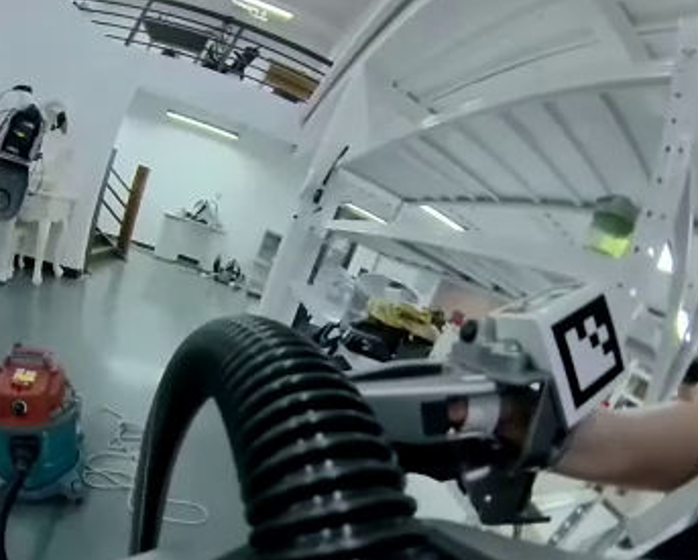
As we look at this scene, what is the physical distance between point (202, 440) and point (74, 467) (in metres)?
0.61

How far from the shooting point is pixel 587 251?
0.44 metres

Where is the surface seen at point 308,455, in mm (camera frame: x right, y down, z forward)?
(-9, 39, 60)

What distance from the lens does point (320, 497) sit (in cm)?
5.6

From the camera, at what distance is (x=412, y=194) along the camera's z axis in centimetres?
214.6

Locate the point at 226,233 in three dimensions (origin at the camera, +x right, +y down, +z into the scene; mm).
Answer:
(-2117, -882, 5336)

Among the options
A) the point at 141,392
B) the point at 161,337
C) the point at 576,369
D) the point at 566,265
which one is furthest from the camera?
the point at 161,337

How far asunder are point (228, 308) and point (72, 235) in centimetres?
186.4

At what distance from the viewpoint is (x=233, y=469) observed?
111.7 centimetres

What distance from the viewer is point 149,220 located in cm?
491.6

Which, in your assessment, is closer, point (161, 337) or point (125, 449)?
point (125, 449)

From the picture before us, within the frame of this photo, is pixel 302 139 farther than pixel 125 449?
Yes

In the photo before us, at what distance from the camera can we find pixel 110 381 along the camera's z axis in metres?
1.35

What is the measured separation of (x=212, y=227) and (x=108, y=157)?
258.3 cm

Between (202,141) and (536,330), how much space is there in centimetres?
617.6

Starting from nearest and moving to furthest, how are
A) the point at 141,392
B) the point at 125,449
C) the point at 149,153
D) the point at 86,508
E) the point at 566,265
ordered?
1. the point at 566,265
2. the point at 86,508
3. the point at 125,449
4. the point at 141,392
5. the point at 149,153

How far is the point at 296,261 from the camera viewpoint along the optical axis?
2.22m

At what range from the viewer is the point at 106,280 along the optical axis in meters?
2.83

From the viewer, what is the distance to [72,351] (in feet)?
4.71

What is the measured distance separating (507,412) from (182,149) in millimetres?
6171

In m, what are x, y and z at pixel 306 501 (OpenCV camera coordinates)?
(-0.010, 0.048, 0.056)

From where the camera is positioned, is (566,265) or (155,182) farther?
(155,182)

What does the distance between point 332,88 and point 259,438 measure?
3669 mm
